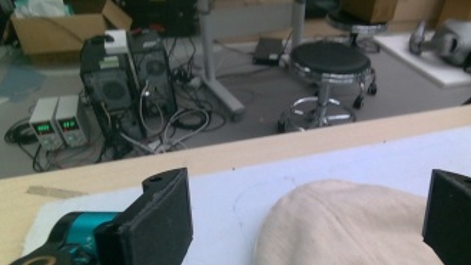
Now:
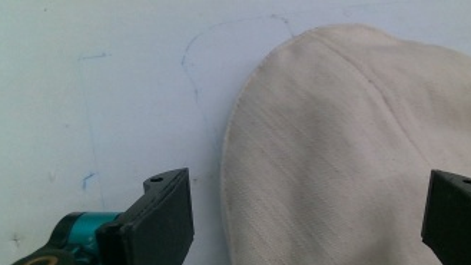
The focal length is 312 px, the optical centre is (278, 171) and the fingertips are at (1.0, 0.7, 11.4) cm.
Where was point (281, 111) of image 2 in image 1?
[282, 228]
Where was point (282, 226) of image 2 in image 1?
out of view
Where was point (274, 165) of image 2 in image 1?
[278, 255]
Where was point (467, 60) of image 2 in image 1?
[393, 193]
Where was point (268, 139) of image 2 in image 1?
[275, 243]
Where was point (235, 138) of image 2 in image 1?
[260, 244]
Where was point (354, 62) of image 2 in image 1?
[320, 200]
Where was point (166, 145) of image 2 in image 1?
[224, 253]
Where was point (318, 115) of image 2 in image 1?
[299, 228]
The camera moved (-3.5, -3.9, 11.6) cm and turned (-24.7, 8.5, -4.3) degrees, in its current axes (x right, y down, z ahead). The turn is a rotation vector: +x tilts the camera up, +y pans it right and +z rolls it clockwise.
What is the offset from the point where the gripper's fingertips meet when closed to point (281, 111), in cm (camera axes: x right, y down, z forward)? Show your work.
Same point in image 1: (282, 228)
Lens distortion: small
Corrected for the turn = (282, 228) rotated by (24.7, -8.5, 4.3) degrees = (235, 89)
Parallax in x = 235 - 281 = -46 px
Pixels from centre = 235 - 278 = -43 px
Depth = (focal length · move right - pixels from centre · move ahead) / parallax = (312 · (-3.5) - (-43) · 11.6) / (-46) = (-1092 - (-498.8)) / (-46) = -593.2 / (-46) = 12.9 cm
Right of the camera = (x - centre x) · depth / focal length = (281 - 278) · 12.9 / 312 = 0.1 cm
Down from the camera = (y - centre y) · depth / focal length = (111 - 171) · 12.9 / 312 = -2.5 cm
Offset = (right, down, depth) - fingertips = (0.1, -2.5, 12.9) - (1.0, 0.7, 11.4) = (-0.9, -3.2, 1.5) cm
Would closing now pinch that exact spot? no
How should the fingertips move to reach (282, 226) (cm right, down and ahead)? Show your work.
Same point in image 1: out of view, so can't triangulate
Estimated depth ≈ 11.0 cm
Right of the camera = (x - centre x) · depth / focal length = (282 - 278) · 11.0 / 312 = 0.1 cm
Down from the camera = (y - centre y) · depth / focal length = (226 - 171) · 11.0 / 312 = 1.9 cm
Offset = (right, down, depth) - fingertips = (0.1, 1.9, 11.0) - (1.0, 0.7, 11.4) = (-0.9, 1.2, -0.4) cm
Would closing now pinch that exact spot? maybe
